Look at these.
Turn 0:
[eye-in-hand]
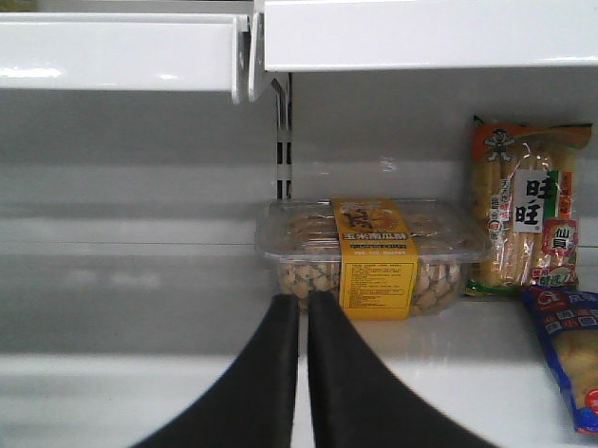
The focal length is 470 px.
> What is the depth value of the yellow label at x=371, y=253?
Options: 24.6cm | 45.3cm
45.3cm
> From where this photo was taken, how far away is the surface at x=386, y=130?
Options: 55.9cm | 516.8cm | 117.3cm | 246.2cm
55.9cm
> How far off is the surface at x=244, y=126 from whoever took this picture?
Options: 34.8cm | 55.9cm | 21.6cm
55.9cm
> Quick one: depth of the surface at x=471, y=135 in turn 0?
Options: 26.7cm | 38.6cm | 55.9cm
55.9cm
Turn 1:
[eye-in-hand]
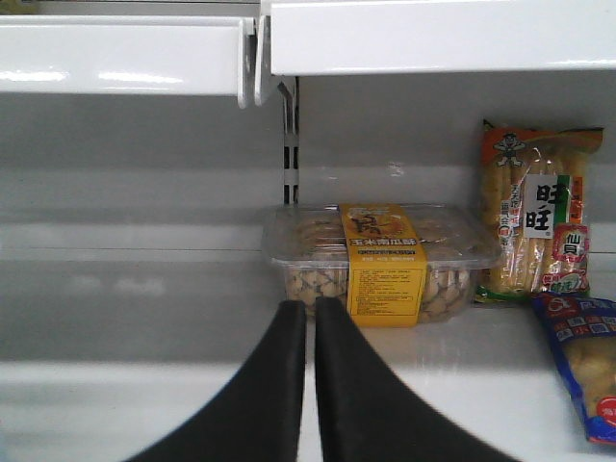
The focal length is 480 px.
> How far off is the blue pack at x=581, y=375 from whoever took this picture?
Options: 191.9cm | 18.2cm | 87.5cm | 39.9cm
39.9cm
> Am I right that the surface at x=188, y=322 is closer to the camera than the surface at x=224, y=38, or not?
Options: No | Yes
No
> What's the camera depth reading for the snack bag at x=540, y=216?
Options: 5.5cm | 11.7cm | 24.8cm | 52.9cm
52.9cm
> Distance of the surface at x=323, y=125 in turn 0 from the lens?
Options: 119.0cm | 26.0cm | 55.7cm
55.7cm
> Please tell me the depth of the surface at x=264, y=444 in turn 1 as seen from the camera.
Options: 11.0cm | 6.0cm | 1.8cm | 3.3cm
6.0cm
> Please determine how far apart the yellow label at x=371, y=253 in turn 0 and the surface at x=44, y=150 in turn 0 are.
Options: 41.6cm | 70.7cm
41.6cm
